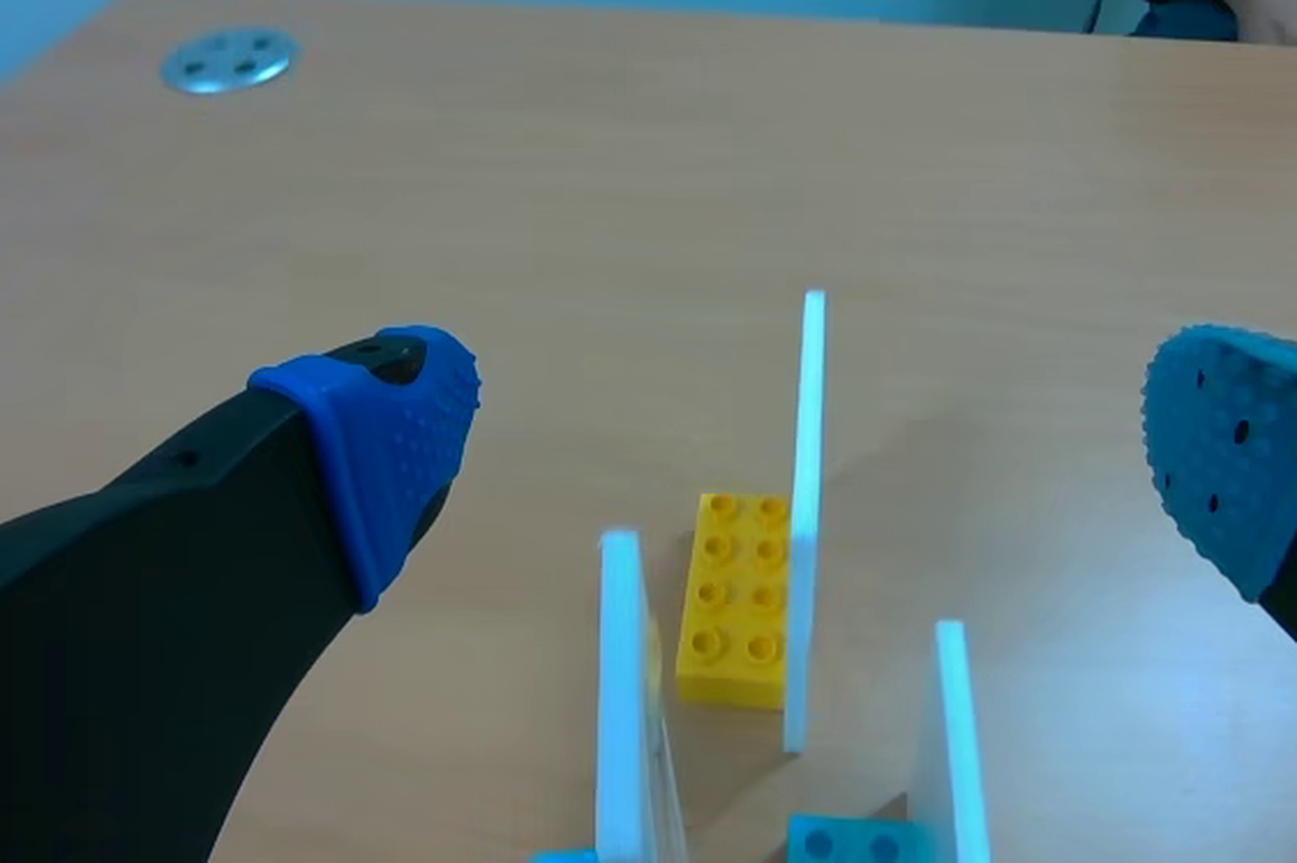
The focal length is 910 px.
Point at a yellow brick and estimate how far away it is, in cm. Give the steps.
Position in the image: (735, 619)
Edge pixels: (729, 704), (736, 496)
Size in the image = √((736 − 729)² + (704 − 496)²) = 208 px
Actual size ≈ 6.3 cm
Distance from the camera = focal length × actual size / size in the image = 910 × 6.3 / 208 = 27.6 cm
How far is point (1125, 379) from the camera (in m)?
0.364
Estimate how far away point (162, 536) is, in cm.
6.9
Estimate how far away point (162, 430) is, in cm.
34.1
